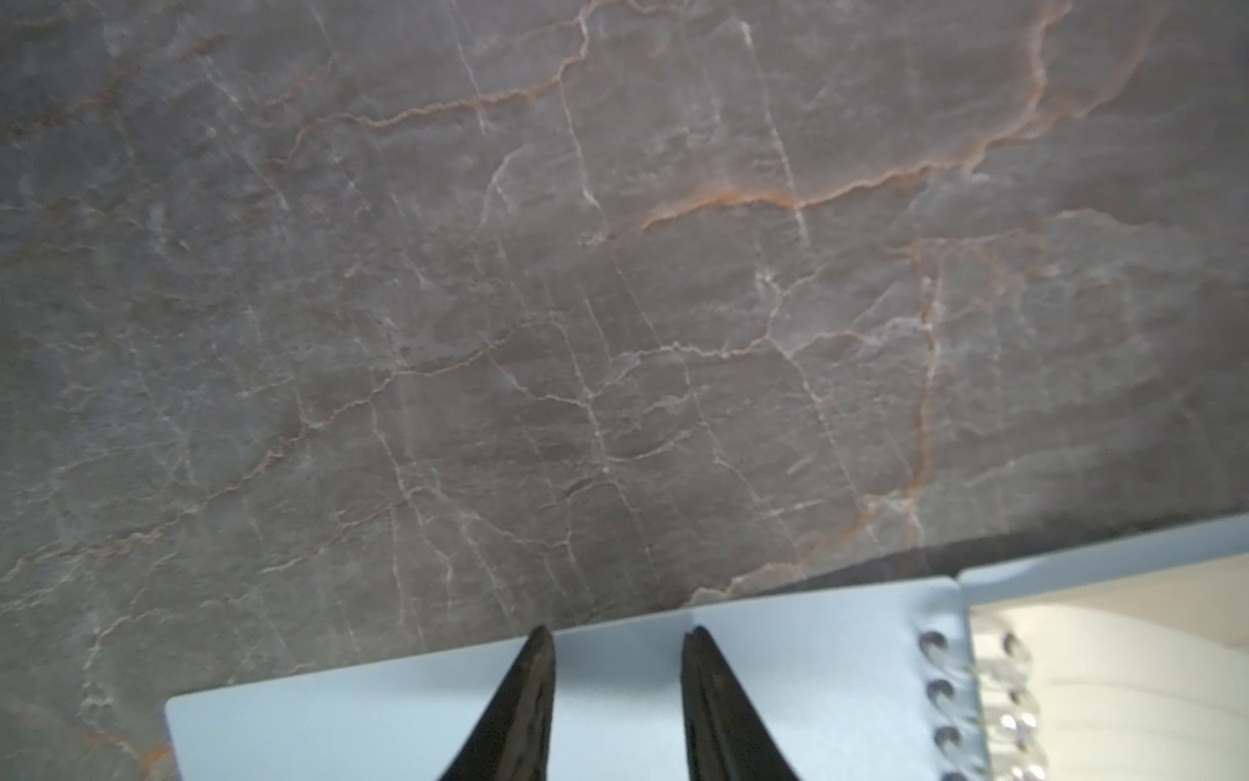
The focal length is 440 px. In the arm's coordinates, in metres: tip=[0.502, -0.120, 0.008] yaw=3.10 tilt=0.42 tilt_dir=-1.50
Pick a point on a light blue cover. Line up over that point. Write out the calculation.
Light blue cover: at (834, 671)
Where the gripper would land: (621, 635)
Offset right in the image ≈ 0.046 m
Offset up in the image ≈ -0.006 m
Image right, in the arm's axes = (cos(yaw), sin(yaw)) = (cos(3.10), sin(3.10)) = (-0.999, 0.042)
Image up, in the arm's axes = (-sin(yaw), cos(yaw)) = (-0.042, -0.999)
Move = offset right × image right + offset up × image up = 0.046 × (-0.999, 0.042) + (-0.006) × (-0.042, -0.999) = (-0.046, 0.008) m
Goal = tip + move = (0.502, -0.120) + (-0.046, 0.008) = (0.456, -0.112) m
Distance to move = √((-0.046)² + 0.008²) = 0.047 m
Lined up before moving (within 0.02 m)? 0.047 ≥ 0.02, so no
